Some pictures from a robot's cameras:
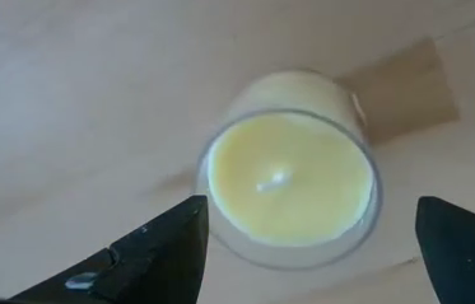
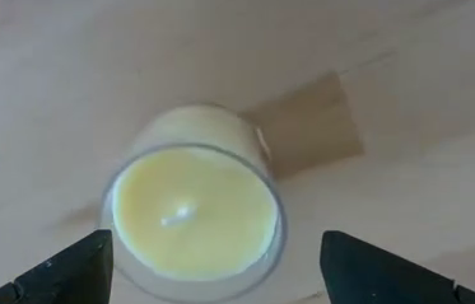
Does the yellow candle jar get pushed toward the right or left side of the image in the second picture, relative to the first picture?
left

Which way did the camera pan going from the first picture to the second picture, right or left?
right

